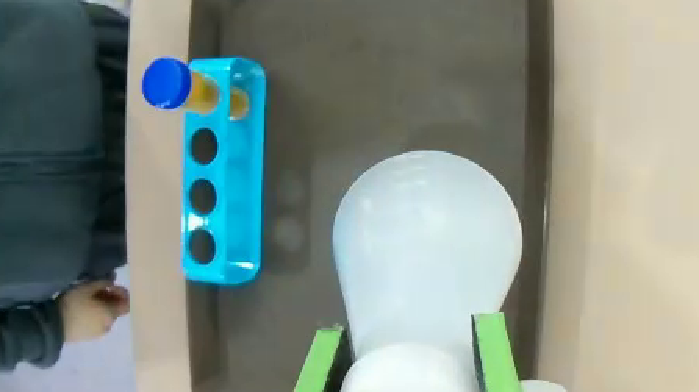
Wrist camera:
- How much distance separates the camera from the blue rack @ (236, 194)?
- Roughly 16.8 in from the viewpoint.
